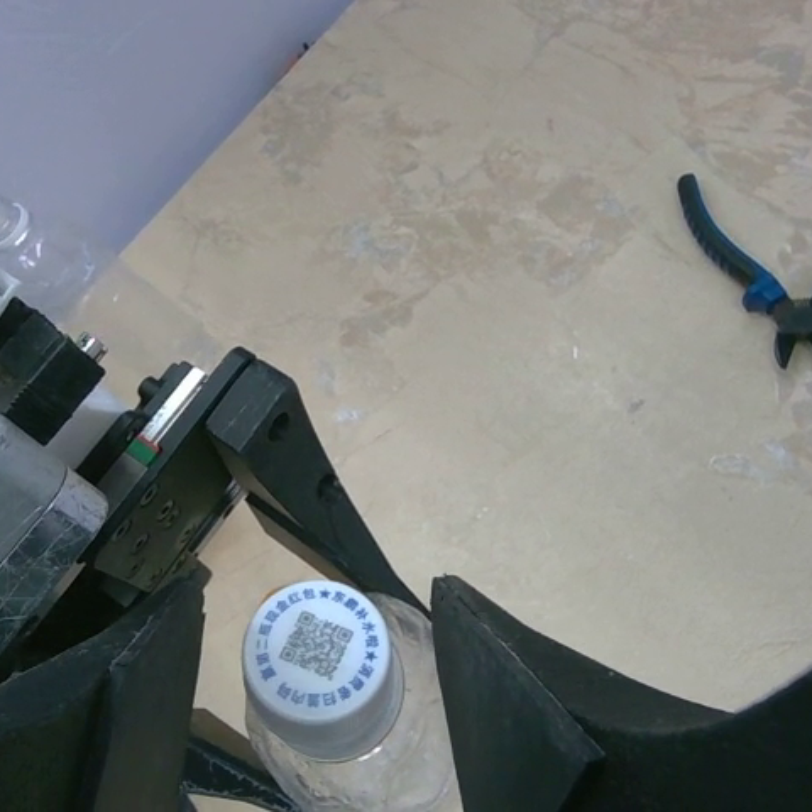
Query: what's the side-to-side gap from the fingers to the pliers at (802,320)
Result: 26.7 centimetres to the right, more or less.
Query: Checking: how far is the pliers at (802,320) from my camera right now?
Result: Looks like 40.1 centimetres.
